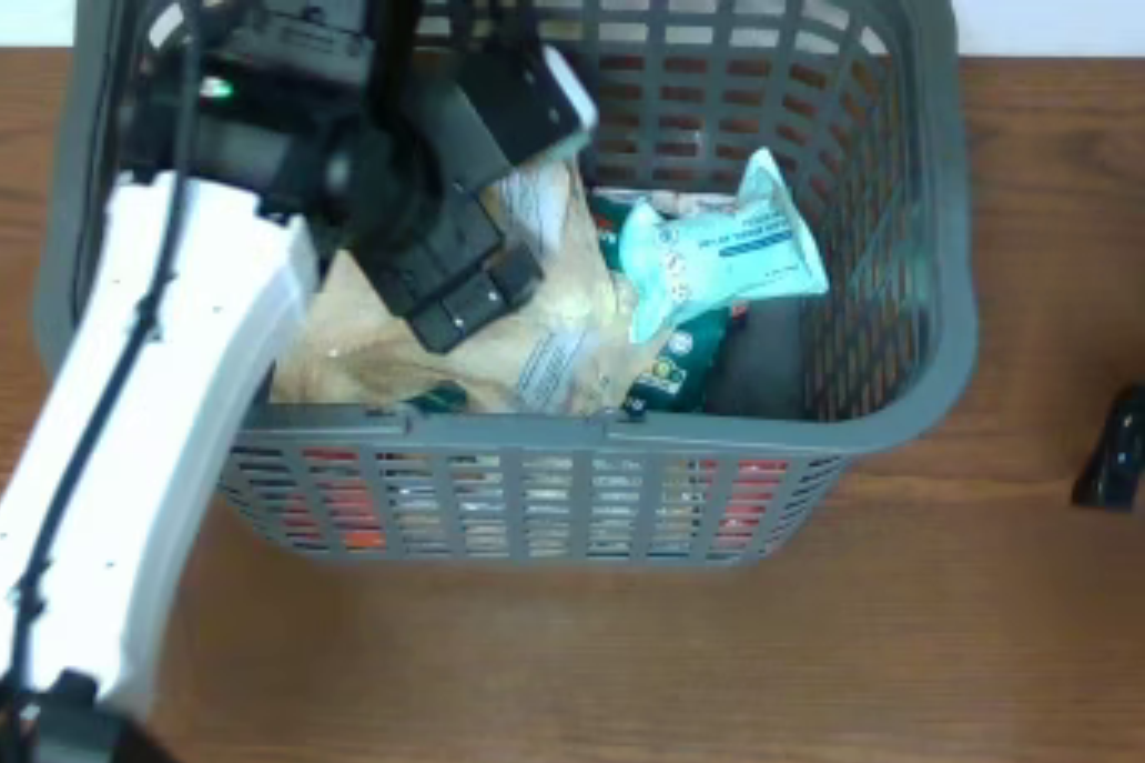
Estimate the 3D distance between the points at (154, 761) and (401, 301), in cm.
29.2
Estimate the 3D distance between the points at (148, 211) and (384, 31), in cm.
14.0
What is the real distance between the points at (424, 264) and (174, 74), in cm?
18.8
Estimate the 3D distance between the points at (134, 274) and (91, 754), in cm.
16.0
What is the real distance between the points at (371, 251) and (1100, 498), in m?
0.401
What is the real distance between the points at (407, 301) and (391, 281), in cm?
1.2
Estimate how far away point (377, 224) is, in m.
0.637
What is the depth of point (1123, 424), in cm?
80.7
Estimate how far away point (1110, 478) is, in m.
0.807
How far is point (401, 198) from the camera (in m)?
0.640
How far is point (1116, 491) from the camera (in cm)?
80.5
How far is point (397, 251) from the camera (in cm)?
69.5
